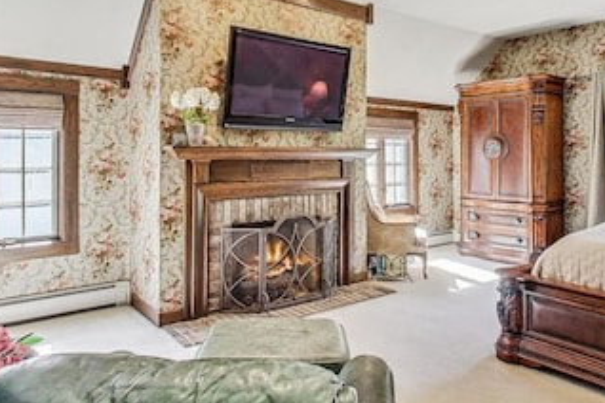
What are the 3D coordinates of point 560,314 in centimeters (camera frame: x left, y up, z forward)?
(-145, -62, 293)

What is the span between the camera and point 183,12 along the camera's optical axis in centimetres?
371

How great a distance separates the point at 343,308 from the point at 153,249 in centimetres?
153

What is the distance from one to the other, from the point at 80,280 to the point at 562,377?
3.48 m

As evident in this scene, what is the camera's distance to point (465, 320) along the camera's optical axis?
391 centimetres

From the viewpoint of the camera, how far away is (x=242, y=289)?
166 inches

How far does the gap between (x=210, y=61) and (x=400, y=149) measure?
131 inches

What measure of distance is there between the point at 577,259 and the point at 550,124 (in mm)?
3072

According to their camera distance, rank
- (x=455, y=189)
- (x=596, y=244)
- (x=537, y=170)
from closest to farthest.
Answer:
(x=596, y=244)
(x=537, y=170)
(x=455, y=189)

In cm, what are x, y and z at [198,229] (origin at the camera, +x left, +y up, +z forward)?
(76, -19, 392)

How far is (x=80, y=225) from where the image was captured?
167 inches

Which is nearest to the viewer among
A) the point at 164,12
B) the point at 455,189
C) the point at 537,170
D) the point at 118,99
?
the point at 164,12

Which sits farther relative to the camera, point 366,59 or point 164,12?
point 366,59

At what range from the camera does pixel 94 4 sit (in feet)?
12.0

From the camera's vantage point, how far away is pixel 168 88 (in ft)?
12.2

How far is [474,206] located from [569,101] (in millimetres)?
1577

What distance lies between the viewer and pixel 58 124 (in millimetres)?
4054

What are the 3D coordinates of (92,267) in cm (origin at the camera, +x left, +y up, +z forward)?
(167, -50, 431)

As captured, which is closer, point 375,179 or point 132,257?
point 132,257

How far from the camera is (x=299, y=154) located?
14.1 feet

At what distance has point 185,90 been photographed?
3798 millimetres

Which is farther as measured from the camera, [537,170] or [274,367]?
[537,170]

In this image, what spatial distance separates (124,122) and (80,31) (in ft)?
2.70
